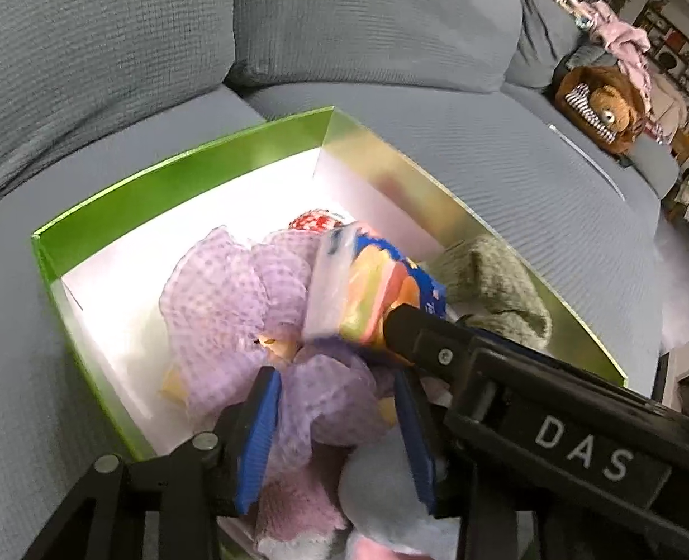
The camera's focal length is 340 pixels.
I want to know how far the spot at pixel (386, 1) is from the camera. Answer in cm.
33.3 centimetres

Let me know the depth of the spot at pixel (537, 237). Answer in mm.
328 millimetres

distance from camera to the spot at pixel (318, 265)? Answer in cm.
13.8 centimetres

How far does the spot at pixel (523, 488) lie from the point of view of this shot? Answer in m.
0.060 metres

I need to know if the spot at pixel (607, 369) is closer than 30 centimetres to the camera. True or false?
true

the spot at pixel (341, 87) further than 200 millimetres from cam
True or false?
true

